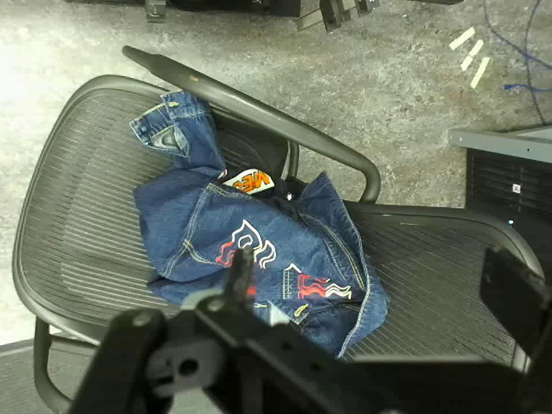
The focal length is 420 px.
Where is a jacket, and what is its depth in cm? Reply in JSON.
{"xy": [272, 230], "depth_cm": 61.6}
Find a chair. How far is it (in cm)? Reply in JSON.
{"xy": [433, 265], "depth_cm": 56.7}
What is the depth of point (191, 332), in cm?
11.1
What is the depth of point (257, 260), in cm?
62.4
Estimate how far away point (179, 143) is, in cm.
75.7
